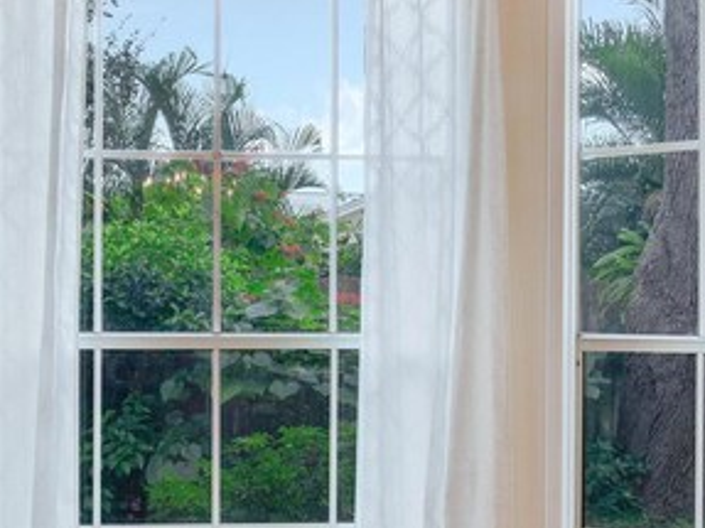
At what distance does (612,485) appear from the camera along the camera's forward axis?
2.54 metres

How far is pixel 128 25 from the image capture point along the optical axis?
8.31 feet

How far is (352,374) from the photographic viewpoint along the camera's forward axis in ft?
8.49

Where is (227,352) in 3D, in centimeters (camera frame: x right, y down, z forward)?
(-34, 24, 252)

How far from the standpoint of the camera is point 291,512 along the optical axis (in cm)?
250

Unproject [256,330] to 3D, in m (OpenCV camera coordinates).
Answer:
(-0.26, 0.18, 2.54)

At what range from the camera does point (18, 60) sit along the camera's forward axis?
226 centimetres

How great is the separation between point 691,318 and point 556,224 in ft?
1.32

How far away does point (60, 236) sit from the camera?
2.22 metres

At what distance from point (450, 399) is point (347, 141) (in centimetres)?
76

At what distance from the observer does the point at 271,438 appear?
2517 millimetres

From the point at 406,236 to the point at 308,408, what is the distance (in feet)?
1.74

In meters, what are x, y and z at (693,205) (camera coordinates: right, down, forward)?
(0.83, -0.13, 2.55)

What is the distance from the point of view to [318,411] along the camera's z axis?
2556mm

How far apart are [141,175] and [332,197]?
20.6 inches

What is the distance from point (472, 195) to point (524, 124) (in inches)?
11.9

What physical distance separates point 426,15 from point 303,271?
708 mm

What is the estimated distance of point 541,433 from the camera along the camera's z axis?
2560mm
